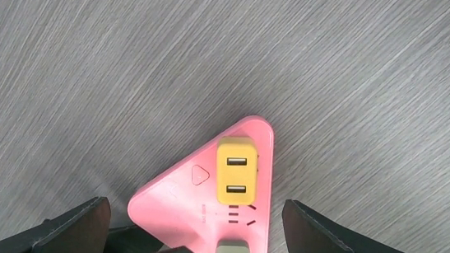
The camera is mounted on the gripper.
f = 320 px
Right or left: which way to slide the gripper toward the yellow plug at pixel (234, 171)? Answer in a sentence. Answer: The side of the gripper that the yellow plug at pixel (234, 171) is on is the right.
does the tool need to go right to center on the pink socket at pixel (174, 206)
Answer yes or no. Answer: No.
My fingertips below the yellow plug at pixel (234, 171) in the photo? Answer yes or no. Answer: Yes.
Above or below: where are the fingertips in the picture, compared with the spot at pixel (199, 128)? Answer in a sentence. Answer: The fingertips appear below the spot at pixel (199, 128) in the picture.
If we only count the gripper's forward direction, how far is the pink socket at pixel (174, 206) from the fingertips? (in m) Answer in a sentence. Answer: Along the gripper's pointing direction, the pink socket at pixel (174, 206) lies ahead of the fingertips by 0.062 m.
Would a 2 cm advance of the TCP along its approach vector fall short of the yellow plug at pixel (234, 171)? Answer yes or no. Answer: Yes.
